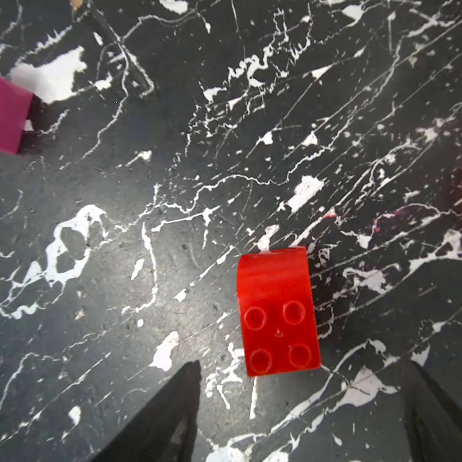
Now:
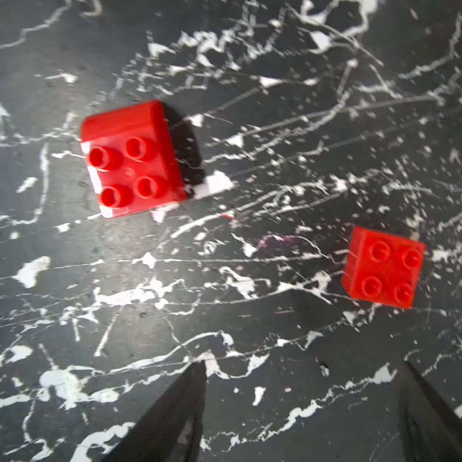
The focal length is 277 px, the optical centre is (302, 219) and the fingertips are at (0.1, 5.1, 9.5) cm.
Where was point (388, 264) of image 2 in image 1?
out of view
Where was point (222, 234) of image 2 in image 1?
[331, 236]
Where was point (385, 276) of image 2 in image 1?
out of view
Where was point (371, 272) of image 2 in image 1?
out of view
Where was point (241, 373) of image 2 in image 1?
[407, 379]
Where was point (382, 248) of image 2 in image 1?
out of view
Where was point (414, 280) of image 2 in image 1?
out of view
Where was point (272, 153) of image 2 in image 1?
[349, 135]
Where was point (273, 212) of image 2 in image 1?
[373, 192]
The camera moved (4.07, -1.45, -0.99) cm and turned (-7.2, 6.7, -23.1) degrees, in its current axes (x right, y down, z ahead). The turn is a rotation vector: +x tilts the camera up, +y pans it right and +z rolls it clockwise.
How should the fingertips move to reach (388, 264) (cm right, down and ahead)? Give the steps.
Same point in image 1: out of view, so can't triangulate
Estimated depth ~ 13.5 cm
Right of the camera = (x - centre x) * depth / focal length = (388 - 302) * 13.5 / 277 = 4.2 cm
Down from the camera = (y - centre y) * depth / focal length = (264 - 219) * 13.5 / 277 = 2.2 cm
From the fingertips = (right, down, depth) - fingertips = (4.2, 2.2, 13.5) - (0.1, 5.1, 9.5) = (4.1, -2.9, 4.0) cm
Between the fingers? no
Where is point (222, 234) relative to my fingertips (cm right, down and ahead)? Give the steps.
Same point in image 1: (331, 236)
Lens distortion: small
Without the rotation = (331, 236) rotated by (7.2, -6.7, 23.1) degrees = (297, 206)
Shift in x = 297 - 222 = 75 px
Pixels from centre = 297 - 302 = -5 px
Depth = (focal length * move right - pixels from centre * move ahead) / shift = (277 * 4.07 - (-5) * (-0.99)) / 75 = (1127.39 - 4.95) / 75 = 1122.44 / 75 = 15.0 cm
Right of the camera = (x - centre x) * depth / focal length = (222 - 302) * 15.0 / 277 = -4.3 cm
Down from the camera = (y - centre y) * depth / focal length = (234 - 219) * 15.0 / 277 = 0.8 cm
From the fingertips = (right, down, depth) - fingertips = (-4.3, 0.8, 15.0) - (0.1, 5.1, 9.5) = (-4.4, -4.3, 5.5) cm
Between the fingers? no
